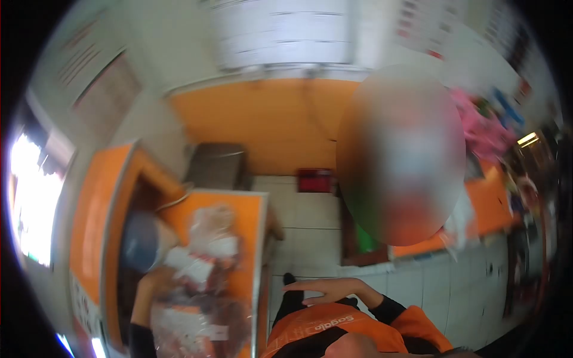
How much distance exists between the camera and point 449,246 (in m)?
0.501

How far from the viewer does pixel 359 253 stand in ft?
3.895

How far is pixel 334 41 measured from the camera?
1.918ft

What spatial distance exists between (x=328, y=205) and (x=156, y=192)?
4.029 feet

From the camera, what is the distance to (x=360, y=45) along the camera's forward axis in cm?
56.8

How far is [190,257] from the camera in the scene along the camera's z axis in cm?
43.7

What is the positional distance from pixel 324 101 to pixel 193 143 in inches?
35.35

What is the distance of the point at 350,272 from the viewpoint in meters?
1.273

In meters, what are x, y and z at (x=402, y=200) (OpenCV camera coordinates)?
(0.394, 0.072, 0.552)

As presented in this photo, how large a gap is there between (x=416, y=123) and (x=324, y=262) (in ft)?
4.033

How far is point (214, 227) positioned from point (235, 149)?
0.806 metres

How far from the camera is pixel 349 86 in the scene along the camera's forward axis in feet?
2.403

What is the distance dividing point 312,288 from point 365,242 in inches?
36.74

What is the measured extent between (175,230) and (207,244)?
0.151 metres

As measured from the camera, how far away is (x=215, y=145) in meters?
1.165

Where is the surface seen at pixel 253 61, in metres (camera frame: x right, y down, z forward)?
(-0.171, -0.548, 0.699)

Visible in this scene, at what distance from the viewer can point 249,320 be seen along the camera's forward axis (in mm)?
461

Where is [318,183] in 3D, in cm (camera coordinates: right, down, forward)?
(24.6, 3.2, 162.0)
